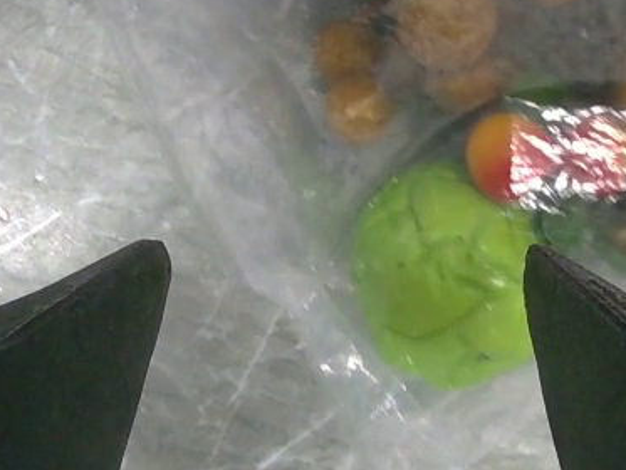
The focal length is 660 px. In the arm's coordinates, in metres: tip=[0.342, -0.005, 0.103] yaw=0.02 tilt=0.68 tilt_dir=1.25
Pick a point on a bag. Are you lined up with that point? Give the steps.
Bag: at (459, 20)
Where the gripper would land if lowered straight down: (310, 175)
Offset right in the picture ≈ 0.031 m
Offset up in the picture ≈ 0.053 m
Picture right, in the arm's axes = (cos(yaw), sin(yaw)) = (cos(0.02), sin(0.02)) = (1.000, 0.020)
Picture up, in the arm's axes = (-sin(yaw), cos(yaw)) = (-0.020, 1.000)
Move = offset right × picture right + offset up × picture up = 0.031 × (1.000, 0.020) + 0.053 × (-0.020, 1.000) = (0.030, 0.054) m
New position = tip + move = (0.342, -0.005) + (0.030, 0.054) = (0.372, 0.049) m
Distance to move = √(0.030² + 0.054²) = 0.062 m
Lined up (within 0.02 m)? 0.062 ≥ 0.02, so no
